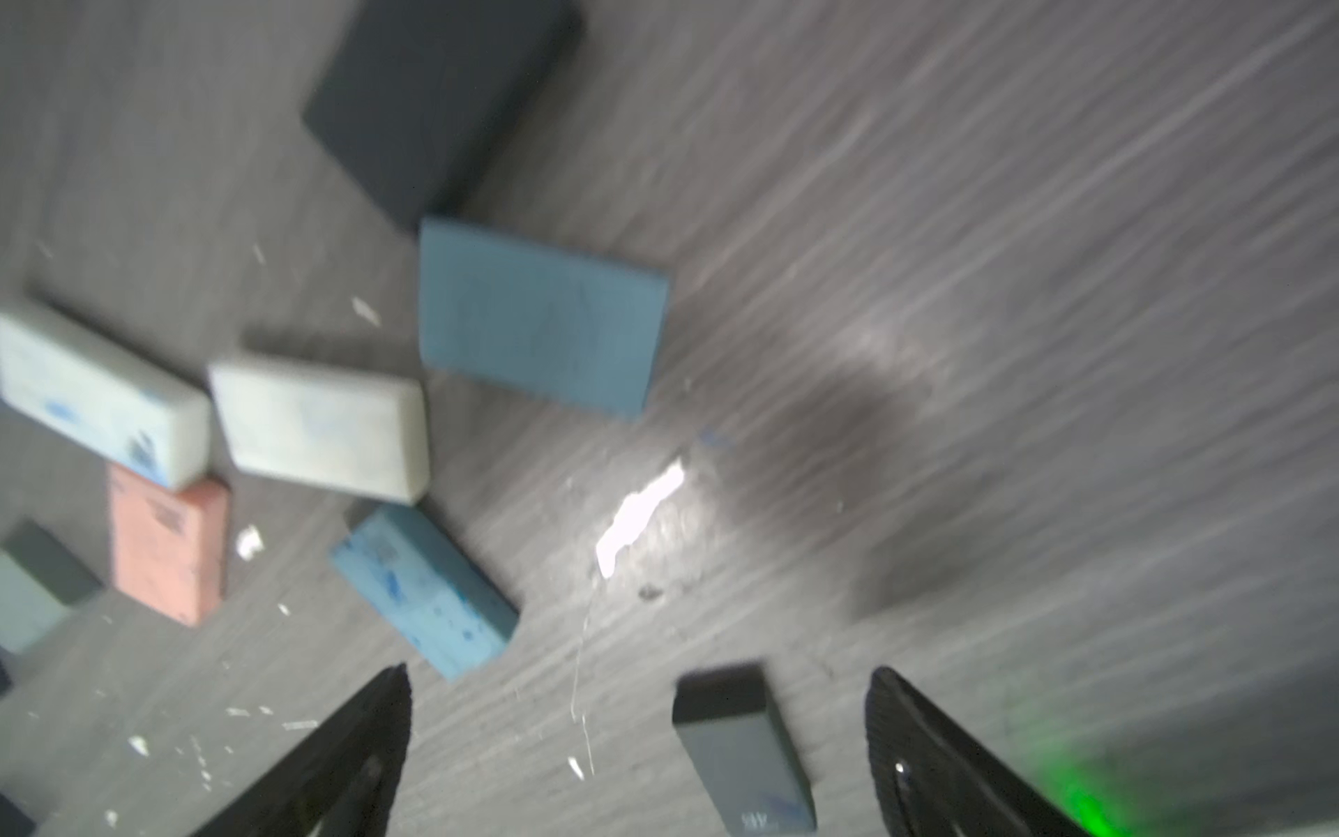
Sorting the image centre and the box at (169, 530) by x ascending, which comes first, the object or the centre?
the object
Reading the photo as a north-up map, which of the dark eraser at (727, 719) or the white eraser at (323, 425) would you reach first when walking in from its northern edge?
the white eraser
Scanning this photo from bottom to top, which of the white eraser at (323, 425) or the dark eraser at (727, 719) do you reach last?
the white eraser
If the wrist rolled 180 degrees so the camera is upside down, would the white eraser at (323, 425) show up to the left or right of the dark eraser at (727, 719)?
right
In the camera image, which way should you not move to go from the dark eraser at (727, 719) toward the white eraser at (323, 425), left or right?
right
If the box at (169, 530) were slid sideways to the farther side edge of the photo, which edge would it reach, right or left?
right
